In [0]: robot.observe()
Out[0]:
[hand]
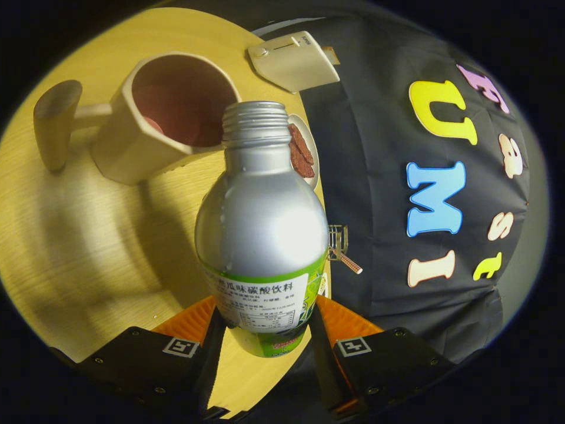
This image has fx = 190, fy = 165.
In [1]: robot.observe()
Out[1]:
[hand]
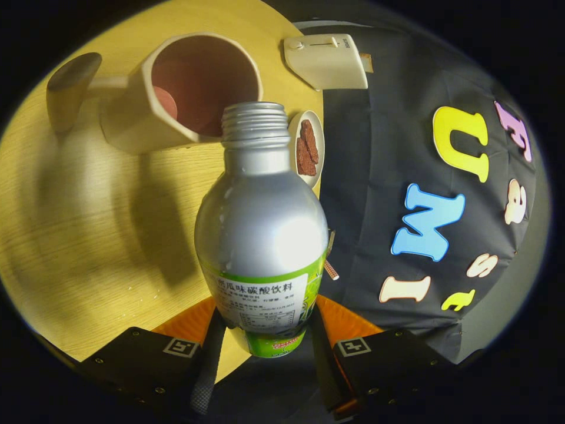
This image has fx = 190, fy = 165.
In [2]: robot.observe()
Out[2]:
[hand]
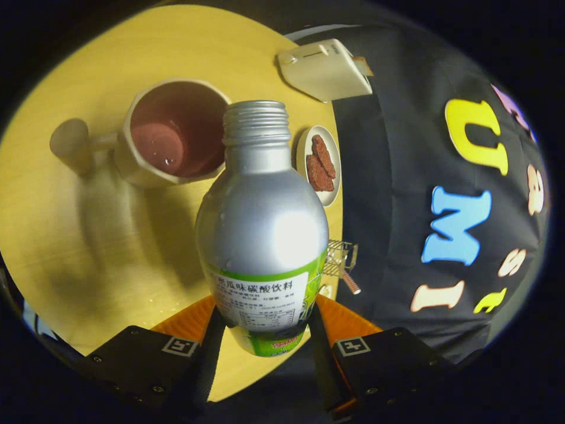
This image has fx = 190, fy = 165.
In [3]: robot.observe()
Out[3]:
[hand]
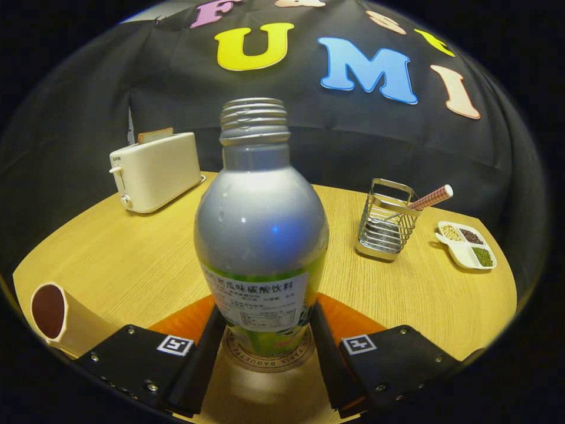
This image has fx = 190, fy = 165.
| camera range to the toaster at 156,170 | 0.348 m. |
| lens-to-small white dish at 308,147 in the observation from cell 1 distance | 0.457 m. |
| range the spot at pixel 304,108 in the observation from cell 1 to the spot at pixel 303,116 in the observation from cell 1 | 0.075 m. |
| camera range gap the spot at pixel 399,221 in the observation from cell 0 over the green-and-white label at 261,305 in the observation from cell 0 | 0.565 m. |
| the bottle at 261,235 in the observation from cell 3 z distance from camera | 0.066 m. |
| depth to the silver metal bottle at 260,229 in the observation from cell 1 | 0.068 m. |
